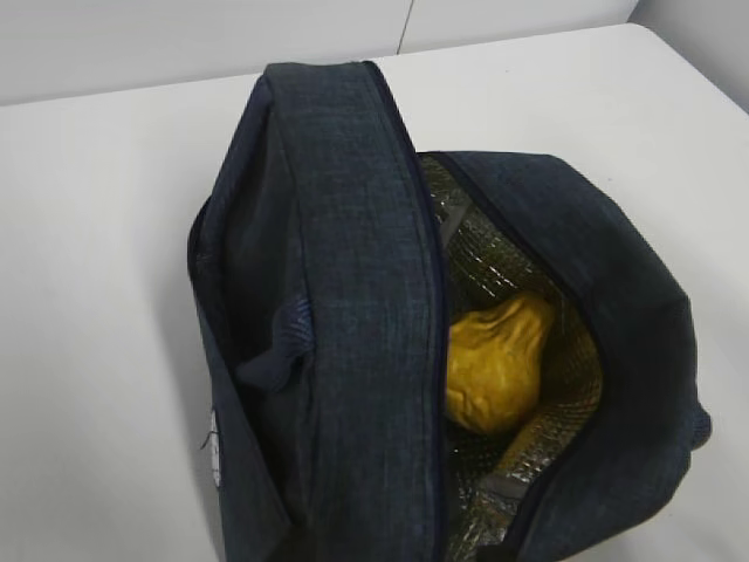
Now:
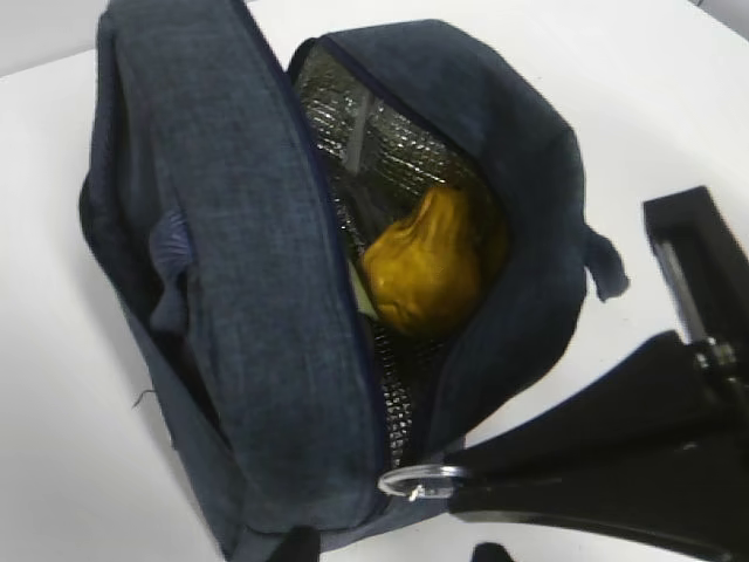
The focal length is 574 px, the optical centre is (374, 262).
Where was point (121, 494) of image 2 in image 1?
[155, 532]
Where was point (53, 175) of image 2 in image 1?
[150, 201]
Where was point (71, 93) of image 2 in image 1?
[180, 127]
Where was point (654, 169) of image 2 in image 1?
[734, 294]
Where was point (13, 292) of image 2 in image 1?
[93, 308]
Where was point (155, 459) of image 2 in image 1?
[193, 501]
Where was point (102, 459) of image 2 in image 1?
[144, 491]
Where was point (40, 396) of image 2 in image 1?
[98, 415]
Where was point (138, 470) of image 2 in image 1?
[176, 509]
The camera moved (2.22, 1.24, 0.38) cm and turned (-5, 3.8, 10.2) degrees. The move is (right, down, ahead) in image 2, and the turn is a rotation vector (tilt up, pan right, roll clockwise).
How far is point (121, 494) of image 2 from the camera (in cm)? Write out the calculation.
In image 1: (155, 532)
Lens distortion: small
With the camera's turn undone = (155, 532) rotated by (5, -3.8, -10.2) degrees = (167, 516)
Parallax in x = 167 - 121 = 46 px
Pixels from centre = 167 - 374 = -207 px
Depth = (focal length * move right - pixels from centre * move ahead) / parallax = (574 * 2.22 - (-207) * 0.38) / 46 = (1274.28 - (-78.66)) / 46 = 1352.94 / 46 = 29.4 cm
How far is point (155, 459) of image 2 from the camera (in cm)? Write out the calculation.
In image 1: (193, 501)
Lens distortion: small
With the camera's turn undone = (193, 501) rotated by (5, -3.8, -10.2) degrees = (198, 479)
Parallax in x = 198 - 155 = 43 px
Pixels from centre = 198 - 374 = -176 px
Depth = (focal length * move right - pixels from centre * move ahead) / parallax = (574 * 2.22 - (-176) * 0.38) / 43 = (1274.28 - (-66.88)) / 43 = 1341.16 / 43 = 31.2 cm
